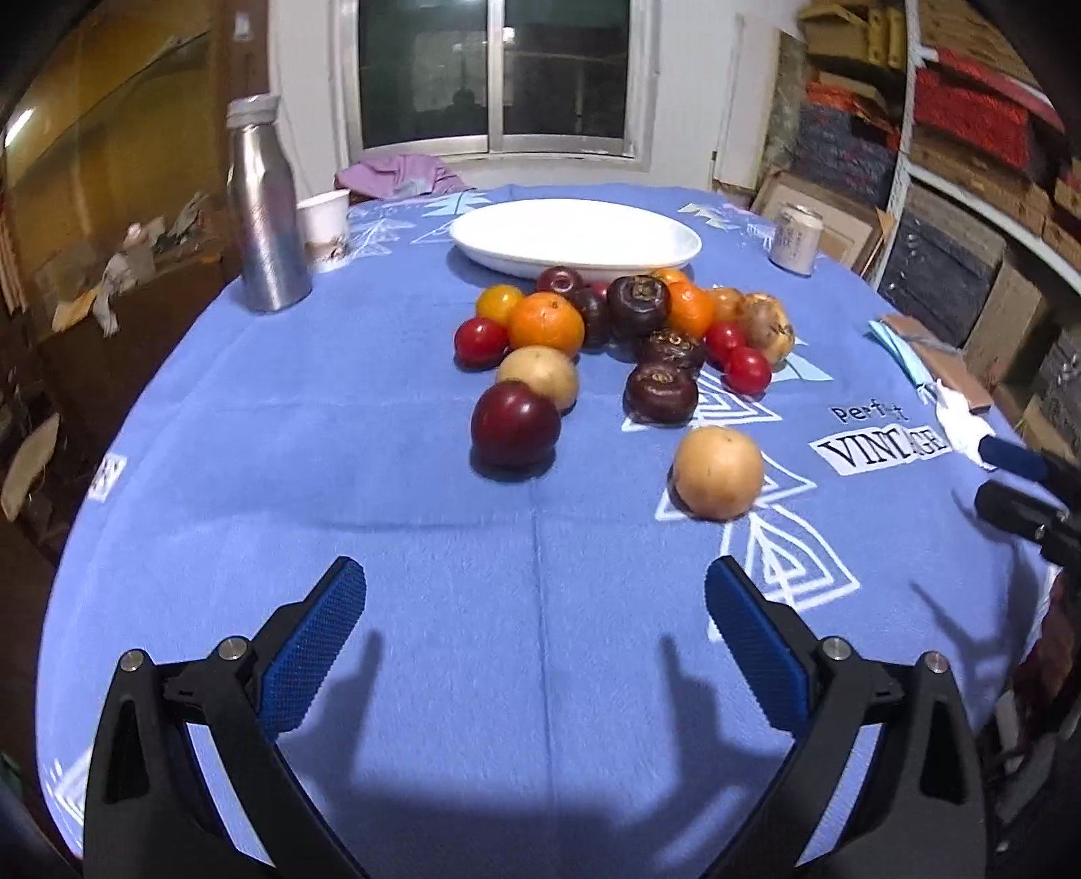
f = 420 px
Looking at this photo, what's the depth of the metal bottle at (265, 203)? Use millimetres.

Approximately 259 millimetres.

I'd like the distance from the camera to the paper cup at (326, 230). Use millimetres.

Approximately 355 millimetres.

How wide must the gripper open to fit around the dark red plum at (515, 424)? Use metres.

Approximately 0.040 metres.

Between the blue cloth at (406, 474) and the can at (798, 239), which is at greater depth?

The can.

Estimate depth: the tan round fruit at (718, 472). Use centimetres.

Approximately 16.4 centimetres.

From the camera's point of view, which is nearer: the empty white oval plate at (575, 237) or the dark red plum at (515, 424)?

The dark red plum.

